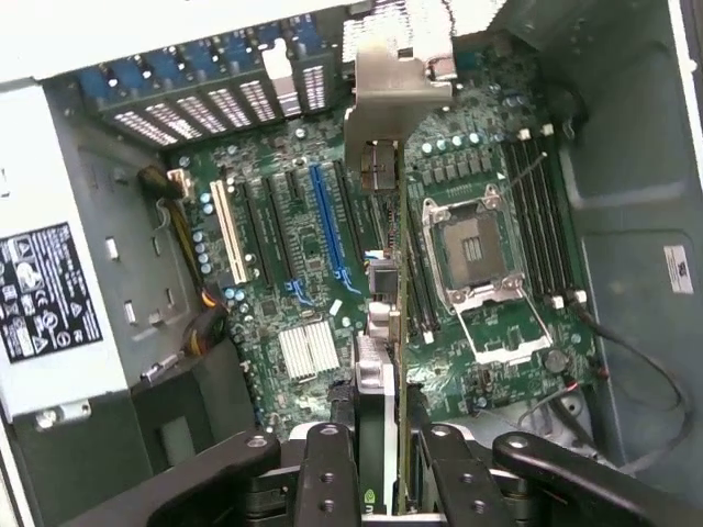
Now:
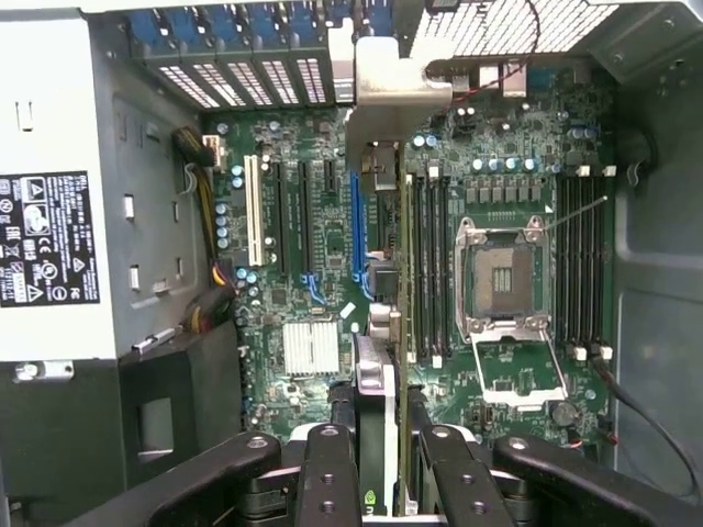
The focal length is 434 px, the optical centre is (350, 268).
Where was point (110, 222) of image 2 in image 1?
[98, 264]
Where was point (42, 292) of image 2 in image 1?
[47, 341]
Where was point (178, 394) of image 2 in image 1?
[192, 412]
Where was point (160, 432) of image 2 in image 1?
[182, 448]
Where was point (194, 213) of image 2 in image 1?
[174, 245]
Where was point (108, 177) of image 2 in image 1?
[88, 224]
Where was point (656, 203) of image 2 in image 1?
[593, 151]
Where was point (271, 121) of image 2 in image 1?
[229, 145]
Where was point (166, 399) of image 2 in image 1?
[181, 418]
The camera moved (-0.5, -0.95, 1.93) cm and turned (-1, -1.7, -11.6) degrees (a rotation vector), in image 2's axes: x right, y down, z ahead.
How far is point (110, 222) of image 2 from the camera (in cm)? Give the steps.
Same point in image 1: (98, 264)
Lens distortion: small
With the camera's turn undone = (98, 264) rotated by (1, 1.7, 11.6) degrees = (121, 208)
Shift in y = 208 - 222 = -14 px
Pixels from centre = 208 - 268 = -60 px
Depth = (focal length × move down - pixels from centre × move ahead) / shift = (434 × (-0.95) - (-60) × 1.93) / (-14) = (-412.3 - (-115.8)) / (-14) = -296.5 / (-14) = 21.2 cm
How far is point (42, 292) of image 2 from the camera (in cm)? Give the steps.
Same point in image 1: (47, 341)
Lens distortion: small
With the camera's turn undone = (47, 341) rotated by (1, 1.7, 11.6) degrees = (59, 272)
Shift in y = 272 - 292 = -20 px
Pixels from centre = 272 - 268 = 4 px
Depth = (focal length × move down - pixels from centre × move ahead) / shift = (434 × (-0.95) - 4 × 1.93) / (-20) = (-412.3 - 7.72) / (-20) = -420.02 / (-20) = 21.0 cm
